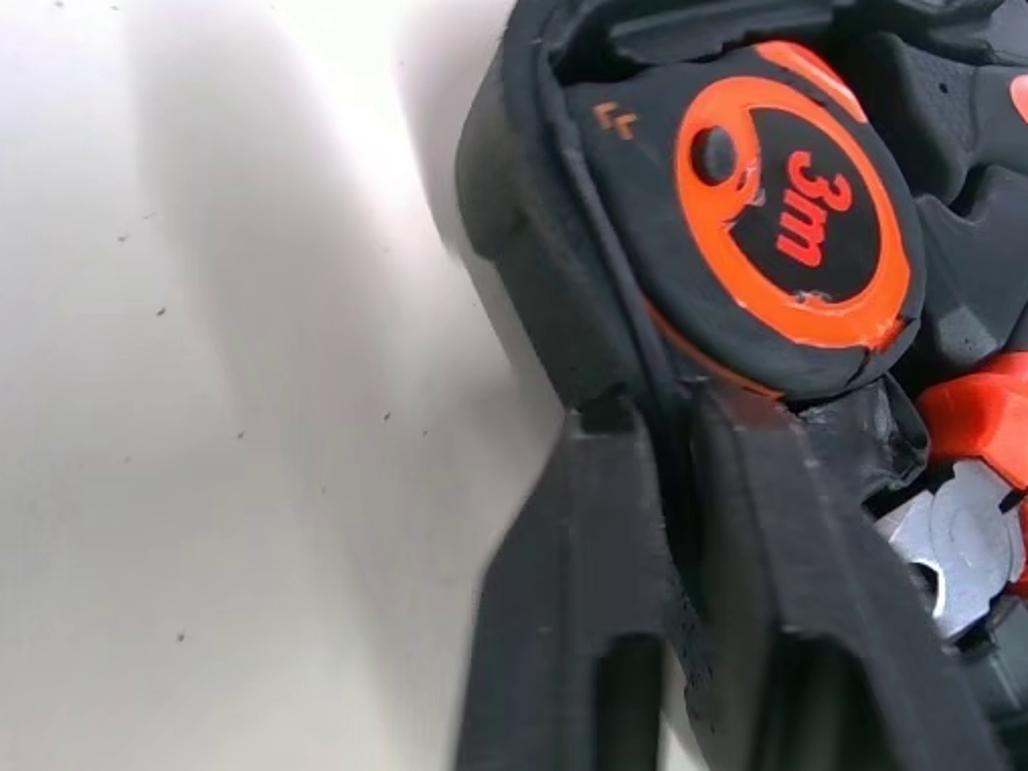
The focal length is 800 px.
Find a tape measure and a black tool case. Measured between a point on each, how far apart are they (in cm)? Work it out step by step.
Tape measure: at (759, 205), depth ≈ 10.9 cm
Black tool case: at (703, 472), depth ≈ 8.5 cm
Difference across the image ≈ 3.5 cm
Depth difference = 10.9 − 8.5 = 2.4 cm
Total distance = √(difference across the image² + depth difference²) = √(3.5² + 2.4²) = 4.2 cm
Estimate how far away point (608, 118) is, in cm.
10.1
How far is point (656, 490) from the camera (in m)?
0.075
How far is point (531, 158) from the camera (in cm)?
9.8
